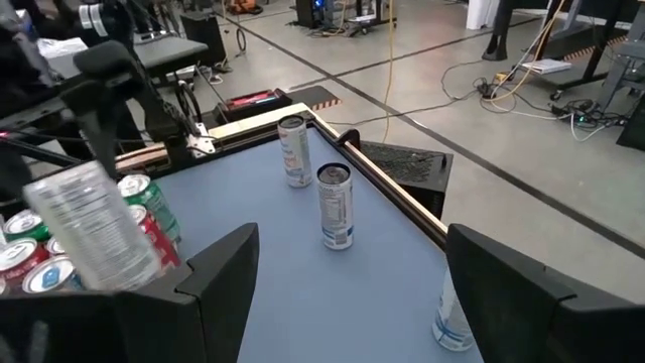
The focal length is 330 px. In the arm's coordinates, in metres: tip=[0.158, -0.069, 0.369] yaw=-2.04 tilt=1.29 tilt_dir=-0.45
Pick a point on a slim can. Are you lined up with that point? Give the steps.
Slim can: at (75, 198)
Where the gripper would land, going straight down: below the picture
Offset right in the picture ≈ -0.212 m
Offset up in the picture ≈ 0.118 m
Picture right, in the arm's axes = (cos(yaw), sin(yaw)) = (cos(-2.04), sin(-2.04)) = (-0.452, -0.892)
Picture up, in the arm's axes = (-sin(yaw), cos(yaw)) = (0.892, -0.452)
Move = offset right × picture right + offset up × picture up = -0.212 × (-0.452, -0.892) + 0.118 × (0.892, -0.452) = (0.201, 0.136) m
Goal = tip + move = (0.158, -0.069) + (0.201, 0.136) = (0.359, 0.067) m
Distance to move = √(0.201² + 0.136²) = 0.243 m
Lined up (within 0.02 m)? 0.243 ≥ 0.02, so no
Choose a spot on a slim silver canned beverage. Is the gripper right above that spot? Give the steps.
Slim silver canned beverage: at (335, 174)
Where the gripper would land, going straight down: below the picture
Offset right in the picture ≈ -0.016 m
Offset up in the picture ≈ 0.345 m
Picture right, in the arm's axes = (cos(yaw), sin(yaw)) = (cos(-2.04), sin(-2.04)) = (-0.452, -0.892)
Picture up, in the arm's axes = (-sin(yaw), cos(yaw)) = (0.892, -0.452)
Move = offset right × picture right + offset up × picture up = -0.016 × (-0.452, -0.892) + 0.345 × (0.892, -0.452) = (0.315, -0.142) m
Goal = tip + move = (0.158, -0.069) + (0.315, -0.142) = (0.473, -0.211) m
Distance to move = √(0.315² + (-0.142)²) = 0.346 m
Lined up (within 0.02 m)? 0.346 ≥ 0.02, so no
